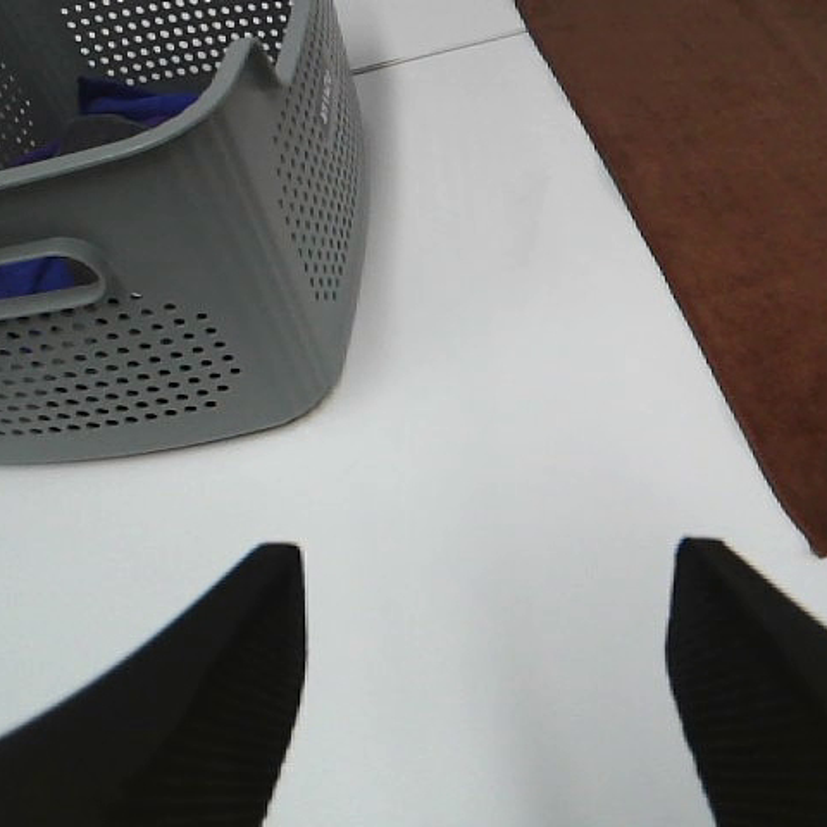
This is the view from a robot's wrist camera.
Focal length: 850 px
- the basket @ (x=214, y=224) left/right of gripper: Left
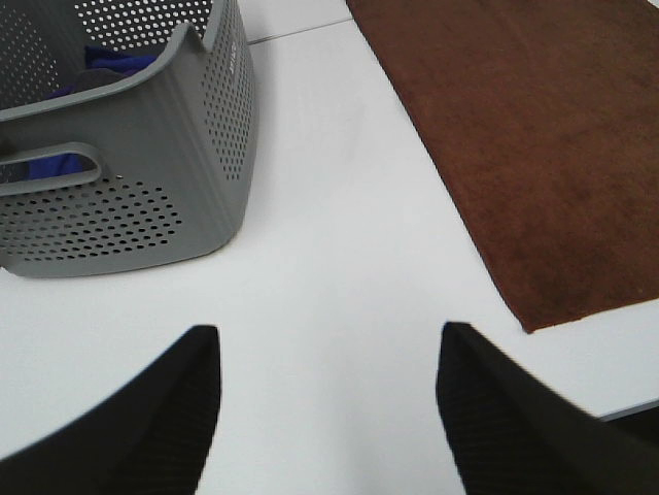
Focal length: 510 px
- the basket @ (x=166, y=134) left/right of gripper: Left
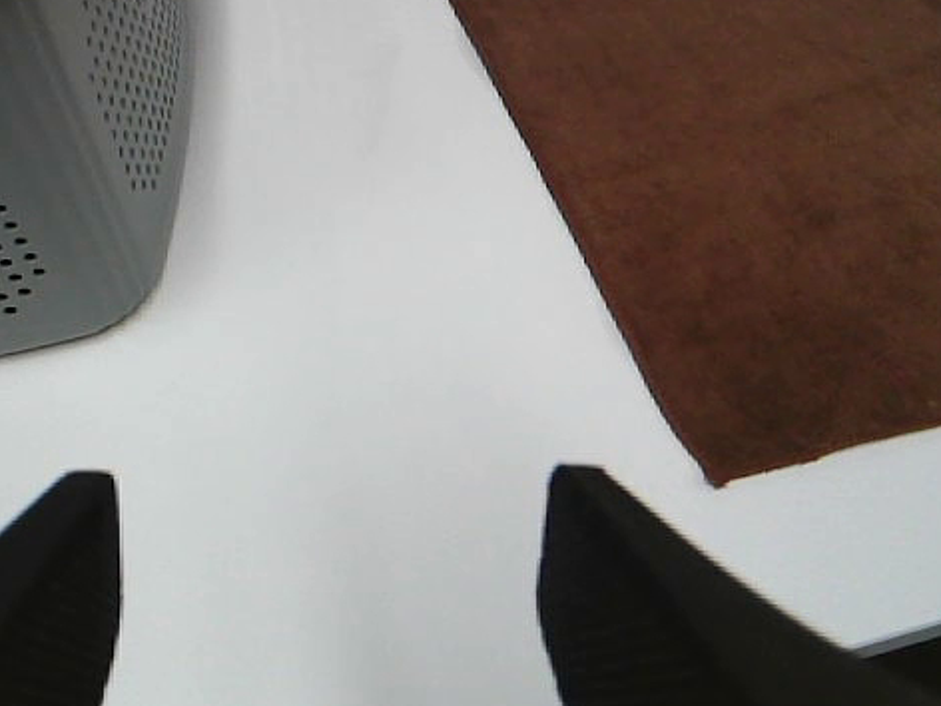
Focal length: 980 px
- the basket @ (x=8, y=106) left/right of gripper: Left
